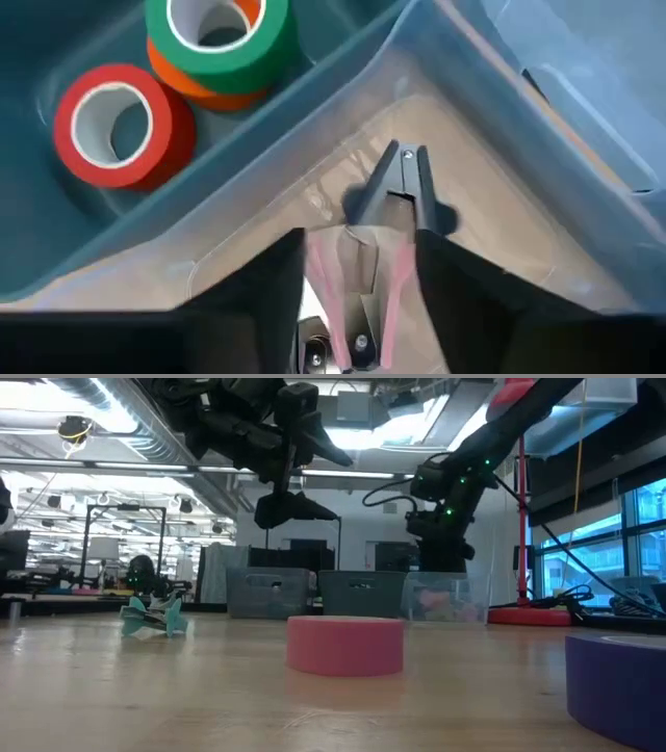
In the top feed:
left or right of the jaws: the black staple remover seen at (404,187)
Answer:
right
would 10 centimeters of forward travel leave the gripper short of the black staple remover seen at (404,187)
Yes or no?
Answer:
no
